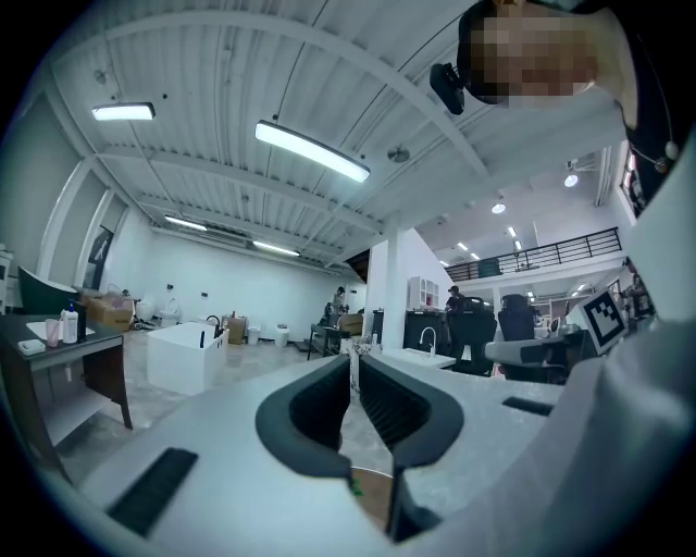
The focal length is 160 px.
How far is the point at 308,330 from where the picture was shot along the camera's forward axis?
4.712 m

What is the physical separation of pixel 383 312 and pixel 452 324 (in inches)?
45.28

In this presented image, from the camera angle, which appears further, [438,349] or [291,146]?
[438,349]

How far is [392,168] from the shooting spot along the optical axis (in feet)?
5.517

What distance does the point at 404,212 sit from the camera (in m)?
2.413

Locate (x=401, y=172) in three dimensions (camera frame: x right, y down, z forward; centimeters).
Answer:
(62.4, -122.6, 172.2)

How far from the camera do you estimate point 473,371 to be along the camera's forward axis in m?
1.243

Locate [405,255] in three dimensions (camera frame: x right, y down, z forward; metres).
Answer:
(0.852, -0.305, 2.429)

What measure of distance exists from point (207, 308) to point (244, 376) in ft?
8.961

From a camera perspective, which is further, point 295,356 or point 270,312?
point 270,312

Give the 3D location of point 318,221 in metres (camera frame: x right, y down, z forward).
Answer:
(-0.613, -1.047, 3.080)

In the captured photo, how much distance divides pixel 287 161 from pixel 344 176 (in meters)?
0.740

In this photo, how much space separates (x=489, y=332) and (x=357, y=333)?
2236 millimetres

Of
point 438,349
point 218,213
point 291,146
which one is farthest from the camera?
point 218,213

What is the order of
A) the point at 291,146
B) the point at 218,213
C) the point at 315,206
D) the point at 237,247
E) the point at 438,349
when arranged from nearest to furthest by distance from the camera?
1. the point at 291,146
2. the point at 438,349
3. the point at 315,206
4. the point at 218,213
5. the point at 237,247

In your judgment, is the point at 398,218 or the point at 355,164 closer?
the point at 355,164

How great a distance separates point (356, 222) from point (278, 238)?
1938 mm

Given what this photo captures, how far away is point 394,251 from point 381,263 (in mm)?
855

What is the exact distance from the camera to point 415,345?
6.309 ft

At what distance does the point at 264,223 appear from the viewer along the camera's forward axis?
3.290 m

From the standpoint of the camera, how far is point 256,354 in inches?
117.92

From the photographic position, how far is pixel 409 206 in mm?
2313

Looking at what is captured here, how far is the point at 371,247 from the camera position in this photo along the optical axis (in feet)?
10.913
